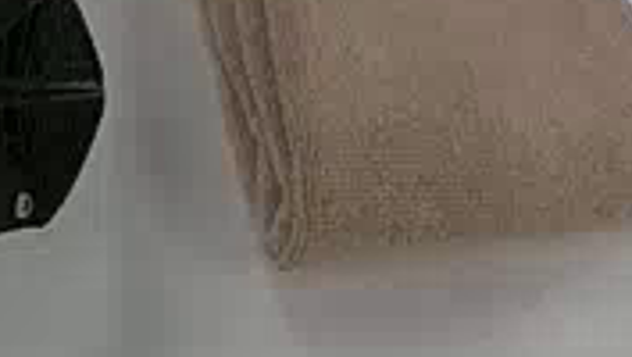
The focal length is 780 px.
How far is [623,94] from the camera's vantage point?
0.285m

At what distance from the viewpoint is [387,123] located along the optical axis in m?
0.249

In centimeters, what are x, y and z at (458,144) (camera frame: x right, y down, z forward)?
(4.7, -1.1, 25.5)

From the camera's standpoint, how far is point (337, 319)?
26.1cm

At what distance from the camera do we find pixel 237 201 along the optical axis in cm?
26.8

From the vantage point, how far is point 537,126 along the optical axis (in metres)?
0.267

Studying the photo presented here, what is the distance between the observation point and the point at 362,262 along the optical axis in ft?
0.897

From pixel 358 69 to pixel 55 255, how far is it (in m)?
0.110

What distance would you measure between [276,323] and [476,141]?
0.088 meters

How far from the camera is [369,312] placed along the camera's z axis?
26.6cm

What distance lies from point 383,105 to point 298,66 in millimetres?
31

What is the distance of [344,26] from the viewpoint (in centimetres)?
26.4

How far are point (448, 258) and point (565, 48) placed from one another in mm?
93

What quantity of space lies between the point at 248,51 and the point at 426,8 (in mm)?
71

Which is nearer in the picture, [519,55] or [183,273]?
[183,273]

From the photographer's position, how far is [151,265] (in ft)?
0.818

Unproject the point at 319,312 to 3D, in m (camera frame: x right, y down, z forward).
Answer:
(0.002, 0.043, 0.260)

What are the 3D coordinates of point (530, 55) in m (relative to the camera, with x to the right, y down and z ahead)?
(0.081, -0.047, 0.286)

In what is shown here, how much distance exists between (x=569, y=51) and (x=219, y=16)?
0.440ft
